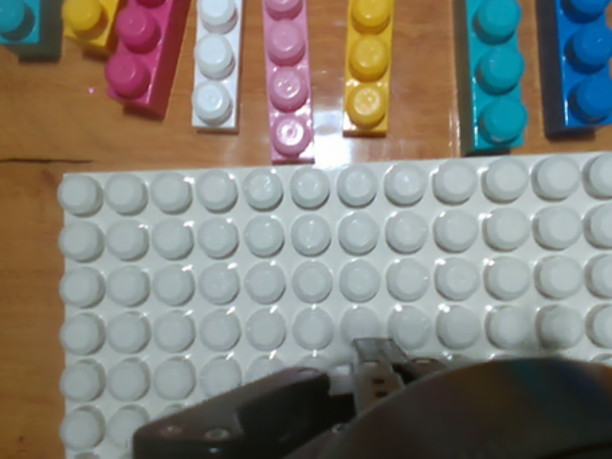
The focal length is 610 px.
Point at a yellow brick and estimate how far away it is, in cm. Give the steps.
Pixel: (367, 57)
Edges: (347, 54), (391, 57)
Span in pixels = sqrt((391 - 347)^2 + (57 - 54)^2) = 44 px
Real span: about 2.9 cm
Depth = focal length * real span / span in pixels = 610 * 2.9 / 44 = 40.2 cm
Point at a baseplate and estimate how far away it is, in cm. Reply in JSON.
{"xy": [393, 277], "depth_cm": 40.2}
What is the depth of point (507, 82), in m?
0.377
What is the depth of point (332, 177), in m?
0.413
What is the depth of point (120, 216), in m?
0.423
